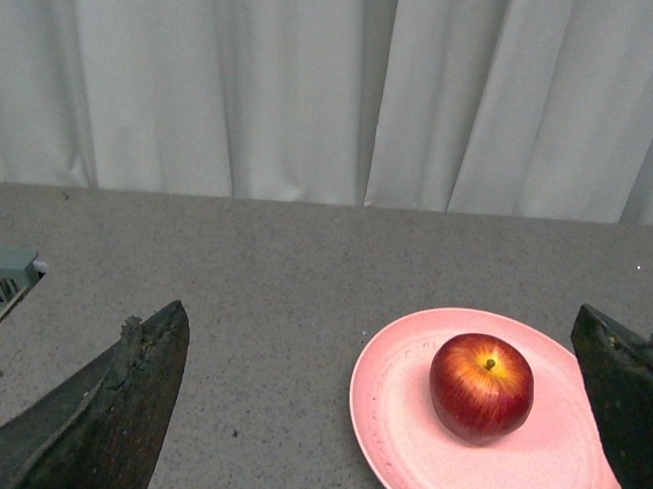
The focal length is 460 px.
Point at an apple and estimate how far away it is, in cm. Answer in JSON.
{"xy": [479, 375], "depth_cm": 34.7}
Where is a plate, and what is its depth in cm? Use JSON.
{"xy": [549, 464], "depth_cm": 36.0}
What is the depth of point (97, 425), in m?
0.067
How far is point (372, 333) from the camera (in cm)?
48.4
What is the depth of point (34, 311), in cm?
48.5
